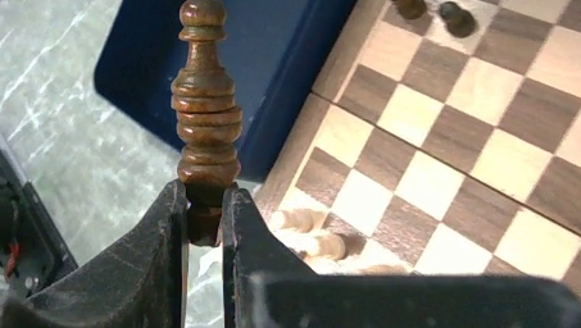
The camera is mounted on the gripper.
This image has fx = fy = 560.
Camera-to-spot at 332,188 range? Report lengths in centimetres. 35.1
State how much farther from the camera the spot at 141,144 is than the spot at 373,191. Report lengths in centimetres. 15.8
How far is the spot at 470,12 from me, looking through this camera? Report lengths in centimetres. 31.8
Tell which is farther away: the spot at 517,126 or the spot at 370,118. spot at 370,118
